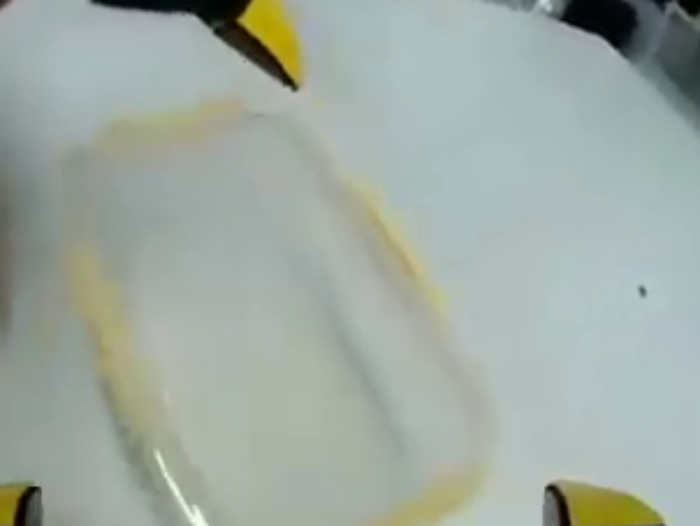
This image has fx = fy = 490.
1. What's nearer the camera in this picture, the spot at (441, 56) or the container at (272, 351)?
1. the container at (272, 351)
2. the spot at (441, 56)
1
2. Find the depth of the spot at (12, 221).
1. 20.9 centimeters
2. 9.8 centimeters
1
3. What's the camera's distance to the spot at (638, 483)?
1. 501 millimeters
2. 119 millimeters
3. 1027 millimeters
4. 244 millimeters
4
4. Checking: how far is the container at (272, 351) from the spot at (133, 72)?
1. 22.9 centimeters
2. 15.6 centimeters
1
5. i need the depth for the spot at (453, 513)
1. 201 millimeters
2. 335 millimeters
1
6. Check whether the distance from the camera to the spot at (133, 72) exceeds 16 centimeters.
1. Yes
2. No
1
